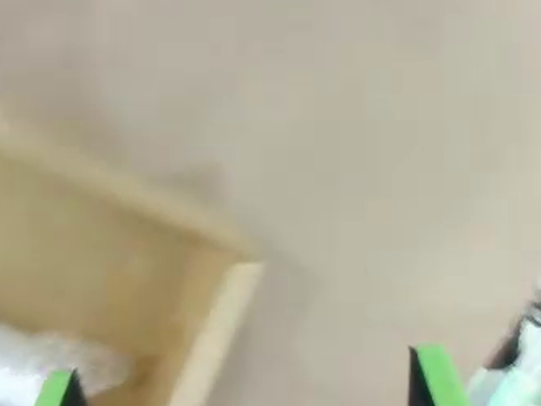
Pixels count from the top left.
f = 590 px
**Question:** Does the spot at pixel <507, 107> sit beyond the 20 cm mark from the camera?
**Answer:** Yes.

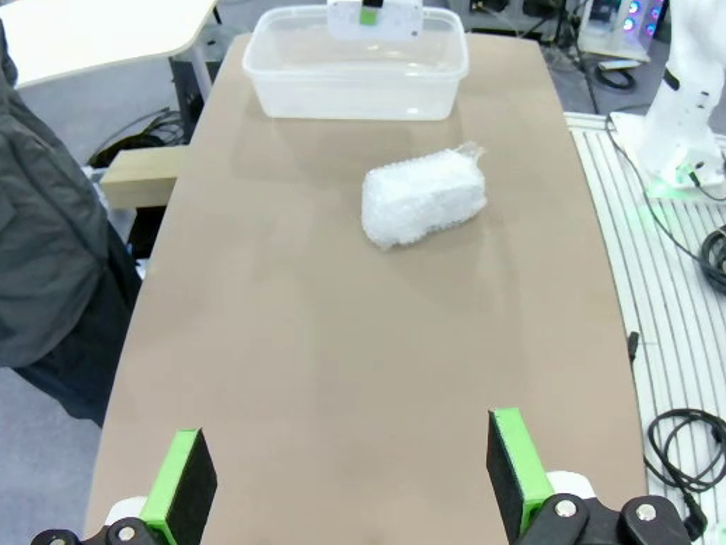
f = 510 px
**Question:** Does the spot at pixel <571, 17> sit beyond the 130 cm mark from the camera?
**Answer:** Yes.

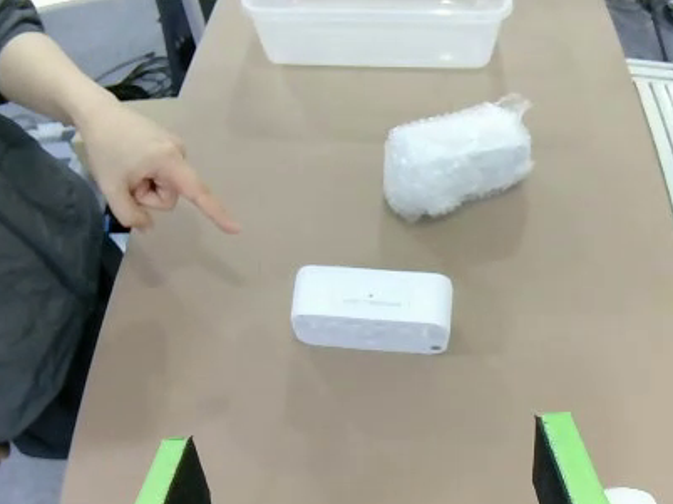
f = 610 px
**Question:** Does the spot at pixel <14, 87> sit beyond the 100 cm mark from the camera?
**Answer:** No.

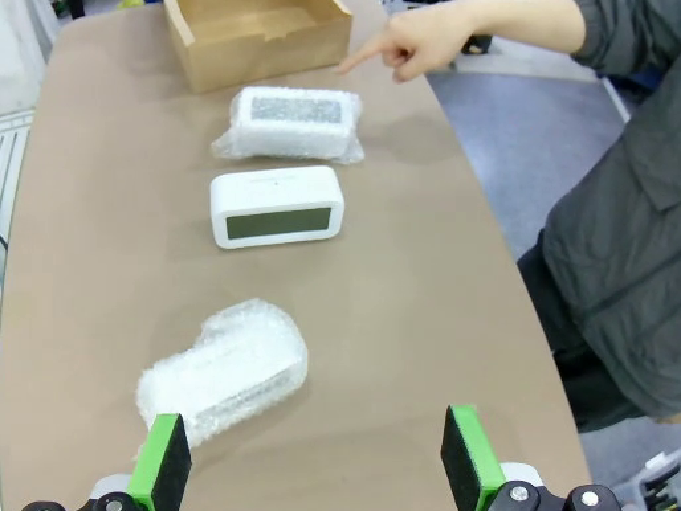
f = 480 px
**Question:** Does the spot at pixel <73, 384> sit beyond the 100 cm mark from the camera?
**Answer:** No.

